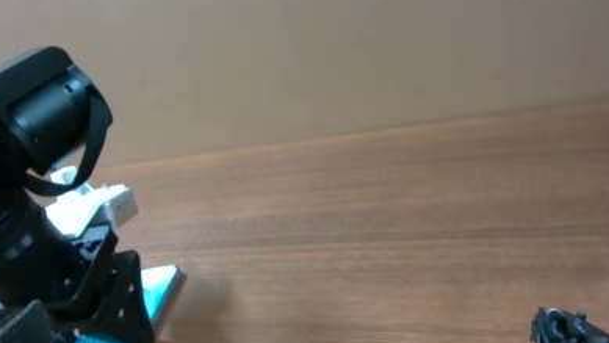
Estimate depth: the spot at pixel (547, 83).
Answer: 55.7 centimeters.
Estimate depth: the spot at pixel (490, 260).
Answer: 37.7 centimeters.
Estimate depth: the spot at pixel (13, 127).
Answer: 28.9 centimeters.
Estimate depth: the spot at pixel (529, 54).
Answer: 54.6 centimeters.
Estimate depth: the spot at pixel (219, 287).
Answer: 43.7 centimeters.
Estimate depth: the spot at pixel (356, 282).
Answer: 39.6 centimeters.
